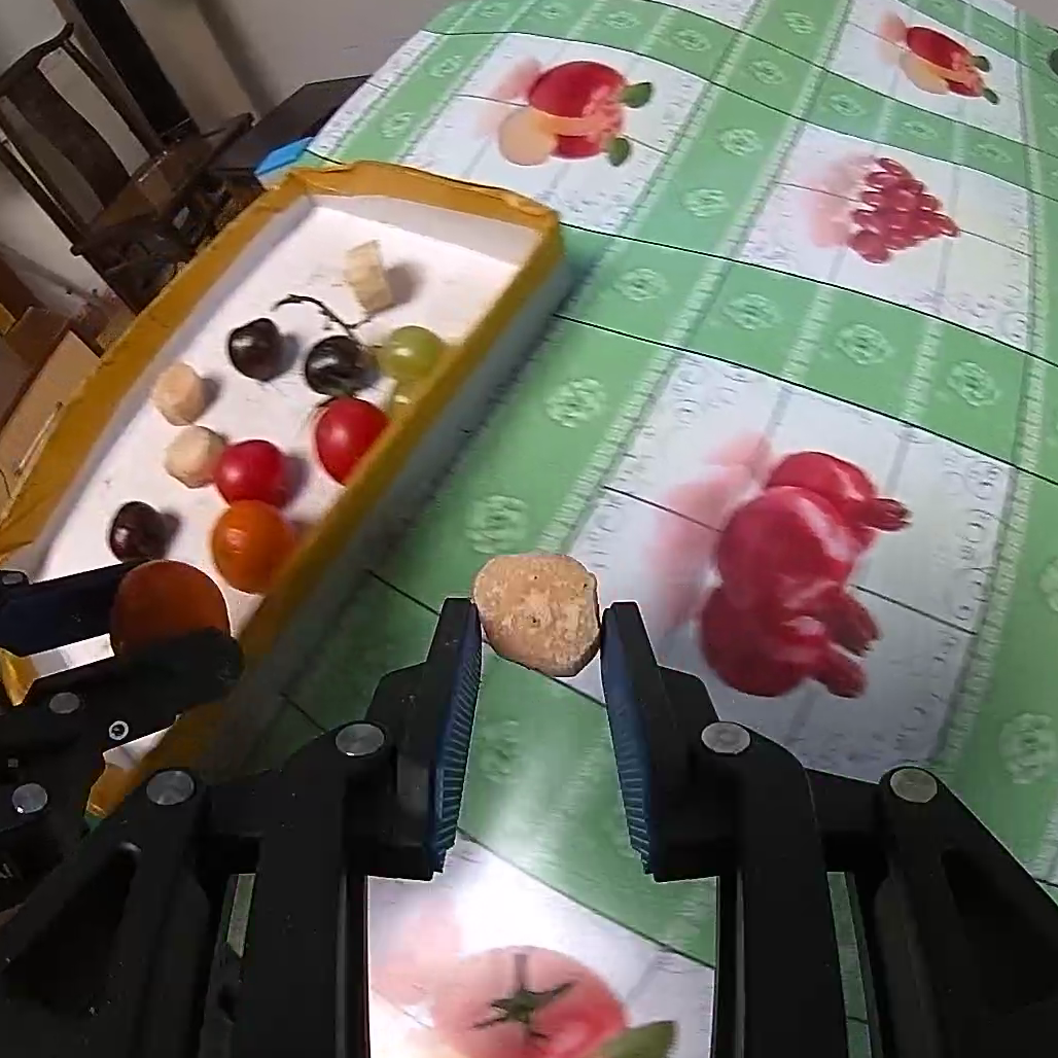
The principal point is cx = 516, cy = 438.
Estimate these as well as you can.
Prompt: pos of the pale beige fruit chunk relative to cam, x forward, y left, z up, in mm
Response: 115, 0, -29

